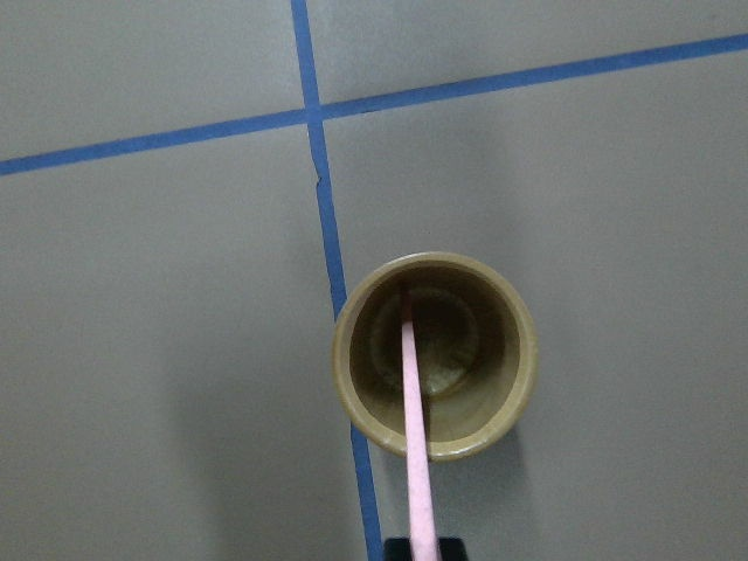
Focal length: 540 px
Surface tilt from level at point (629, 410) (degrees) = 0
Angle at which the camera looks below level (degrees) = 85
